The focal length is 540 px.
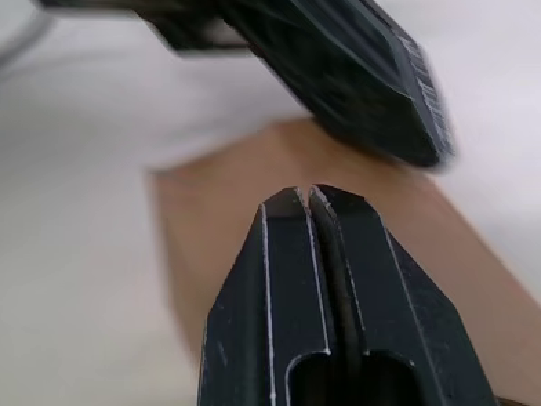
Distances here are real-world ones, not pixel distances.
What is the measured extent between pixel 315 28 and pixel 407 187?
0.044 metres

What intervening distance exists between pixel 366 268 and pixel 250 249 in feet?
0.052

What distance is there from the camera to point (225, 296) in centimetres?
6.9

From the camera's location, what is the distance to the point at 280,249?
0.073 meters

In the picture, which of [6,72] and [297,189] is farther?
[6,72]

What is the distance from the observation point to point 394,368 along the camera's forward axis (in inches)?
2.37

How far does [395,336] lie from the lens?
62 mm

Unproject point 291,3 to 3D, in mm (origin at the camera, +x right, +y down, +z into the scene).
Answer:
(5, -48, 130)

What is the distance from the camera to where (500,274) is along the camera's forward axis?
0.367ft

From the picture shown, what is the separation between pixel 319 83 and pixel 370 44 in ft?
0.050

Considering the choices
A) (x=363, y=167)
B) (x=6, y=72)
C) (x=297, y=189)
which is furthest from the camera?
(x=6, y=72)

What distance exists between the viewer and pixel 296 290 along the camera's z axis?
0.220ft

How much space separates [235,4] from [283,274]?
9.6 centimetres

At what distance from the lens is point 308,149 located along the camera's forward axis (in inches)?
5.37

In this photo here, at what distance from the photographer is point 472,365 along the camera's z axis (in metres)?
0.061

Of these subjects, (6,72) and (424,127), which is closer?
(424,127)

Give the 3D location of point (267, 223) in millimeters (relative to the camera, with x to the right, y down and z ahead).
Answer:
(0, 3, 78)

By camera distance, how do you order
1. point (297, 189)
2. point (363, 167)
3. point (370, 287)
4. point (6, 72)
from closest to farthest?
point (370, 287) < point (297, 189) < point (363, 167) < point (6, 72)

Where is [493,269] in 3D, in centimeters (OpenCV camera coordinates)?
(4.6, 1.4, 11.2)

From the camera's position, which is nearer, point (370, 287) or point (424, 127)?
point (370, 287)

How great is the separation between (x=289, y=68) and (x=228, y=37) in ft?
0.111

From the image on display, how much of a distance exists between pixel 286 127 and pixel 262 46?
0.073 ft

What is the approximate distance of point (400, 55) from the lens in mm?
129
